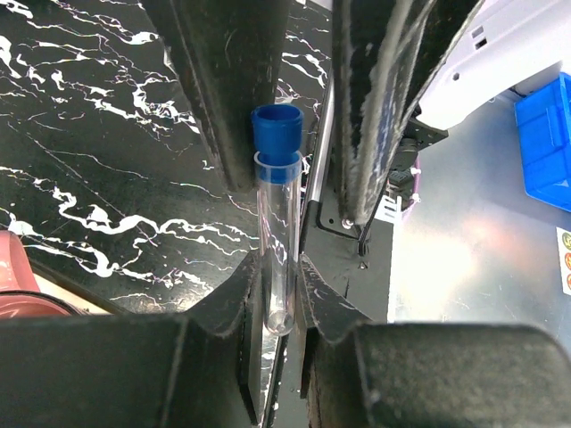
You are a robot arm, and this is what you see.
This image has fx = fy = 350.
How far away does pixel column 105, row 47 sit from the point where this was shot (mm)?
377 millimetres.

Is it pixel column 419, row 255 or pixel column 467, row 83 that's farther from the camera?
Pixel column 419, row 255.

Is pixel column 392, row 29 farther from the camera than pixel column 548, row 172, or is it the other way around?
Pixel column 548, row 172.

More than 400 millimetres between the camera and pixel column 193, row 300?
No.

I'm checking: pixel column 38, row 269 further than 600 millimetres from the camera?
No.

